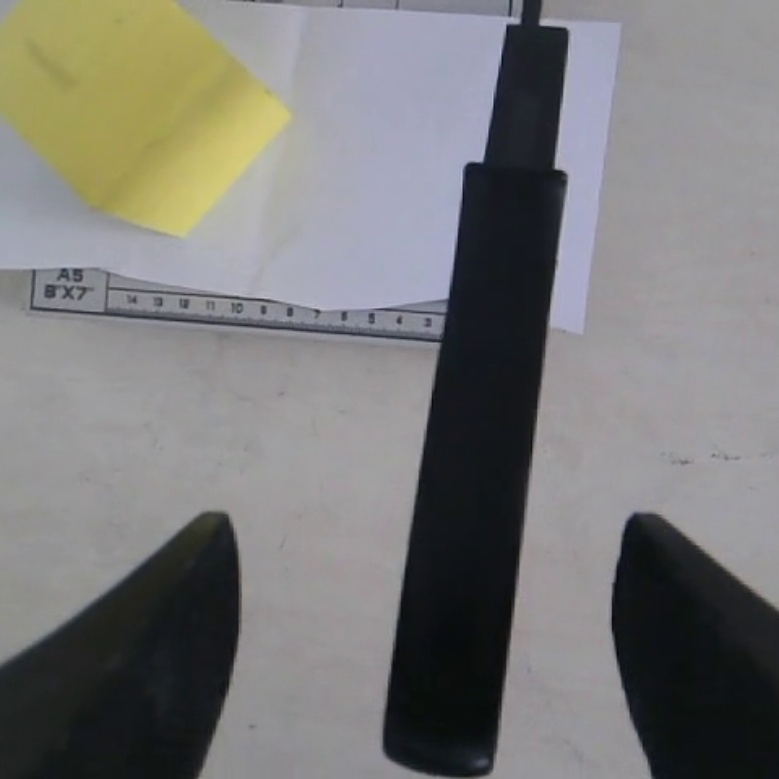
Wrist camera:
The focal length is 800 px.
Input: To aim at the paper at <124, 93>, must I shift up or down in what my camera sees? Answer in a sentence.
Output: In the wrist camera image, pointing straight at the paper at <124, 93> requires the gripper to move up.
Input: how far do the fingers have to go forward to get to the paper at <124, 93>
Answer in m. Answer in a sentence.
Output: The forward distance from the fingertips along the tool axis to the paper at <124, 93> is 0.148 meters.
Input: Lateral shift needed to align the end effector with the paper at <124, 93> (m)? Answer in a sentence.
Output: Seen from the wrist camera, the paper at <124, 93> is offset from the fingertips by 0.088 meters to the left.
